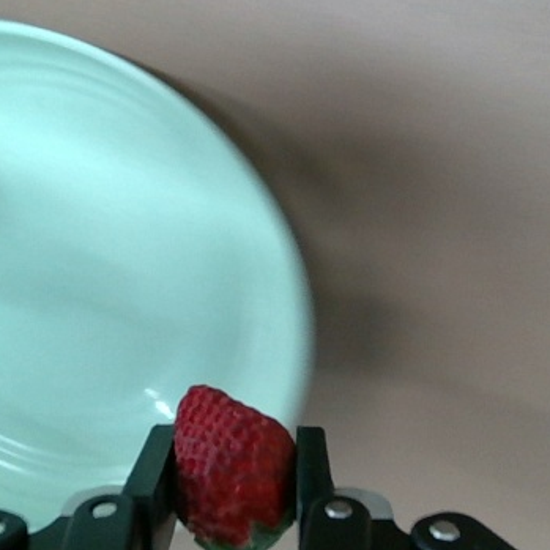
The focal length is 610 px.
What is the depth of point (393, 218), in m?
0.209
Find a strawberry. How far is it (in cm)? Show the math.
Location: (232, 451)
Edges: (178, 473), (293, 473)
Size in pixels = 293 − 178 = 115 px
Real size ≈ 2.6 cm
Distance from the camera = focal length × real size ÷ size in pixels = 610 × 2.6 ÷ 115 = 13.8 cm
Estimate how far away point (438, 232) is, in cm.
20.8
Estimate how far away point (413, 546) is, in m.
0.108
